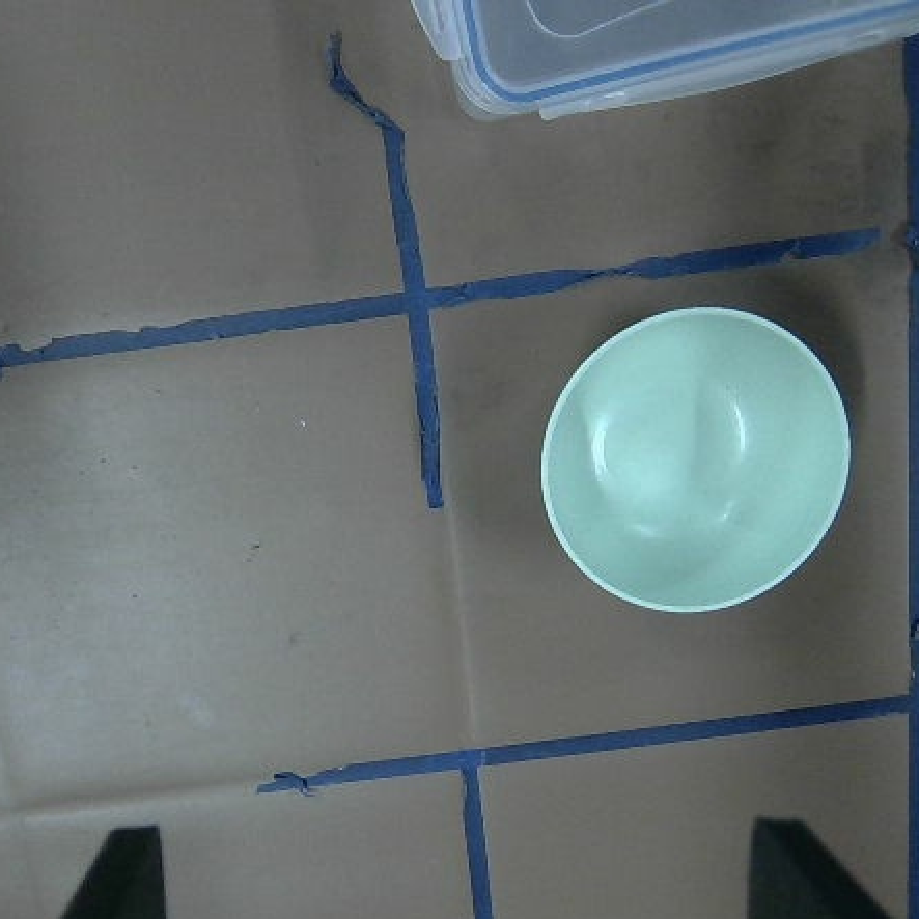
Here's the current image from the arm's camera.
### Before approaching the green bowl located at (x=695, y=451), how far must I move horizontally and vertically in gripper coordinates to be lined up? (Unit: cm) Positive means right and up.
(14.2, 5.2)

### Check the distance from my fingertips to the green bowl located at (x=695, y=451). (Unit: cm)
35.0

